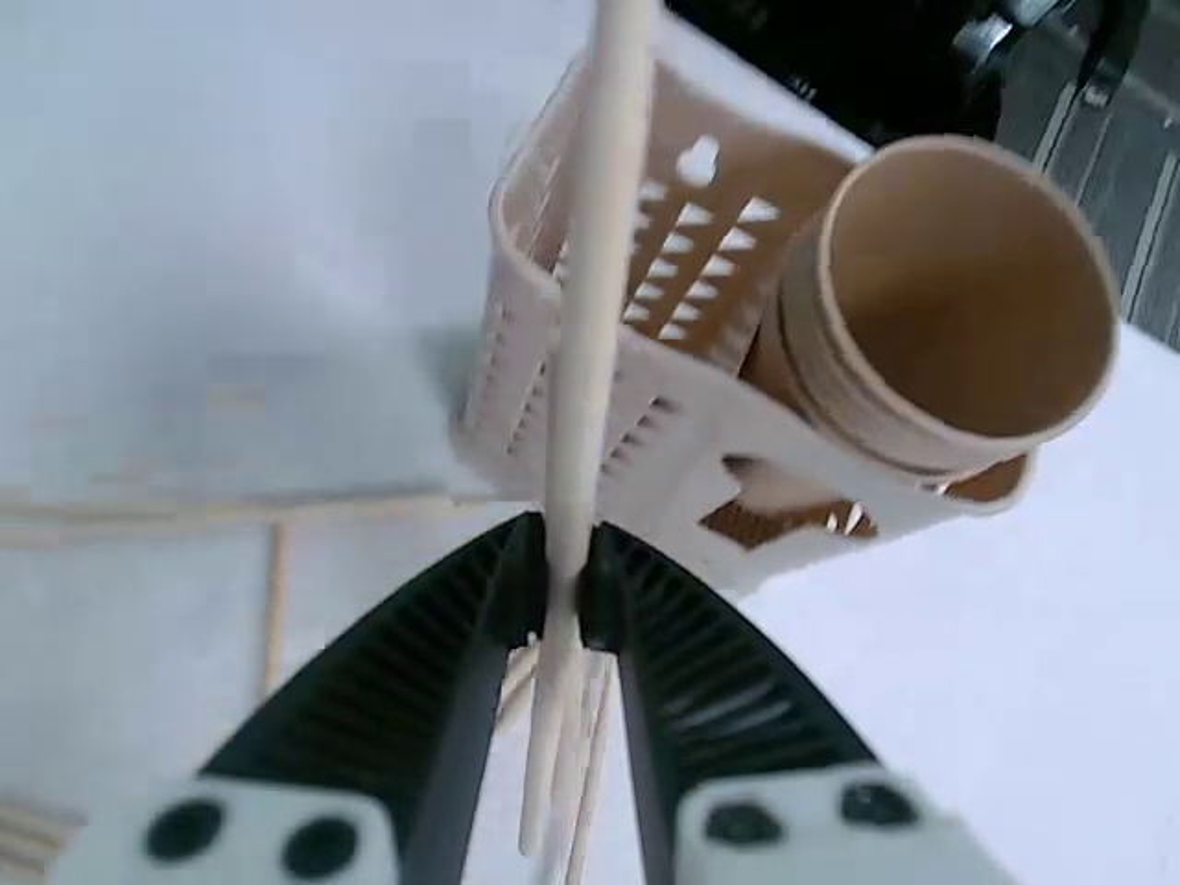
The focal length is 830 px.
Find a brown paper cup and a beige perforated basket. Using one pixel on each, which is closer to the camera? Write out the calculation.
Brown paper cup: pixel (948, 336), depth ≈ 23.3 cm
Beige perforated basket: pixel (710, 235), depth ≈ 26.0 cm
Depths: 23.3 < 26.0
Closer: brown paper cup
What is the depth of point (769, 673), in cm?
9.9
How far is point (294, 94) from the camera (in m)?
0.366
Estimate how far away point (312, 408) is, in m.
0.327
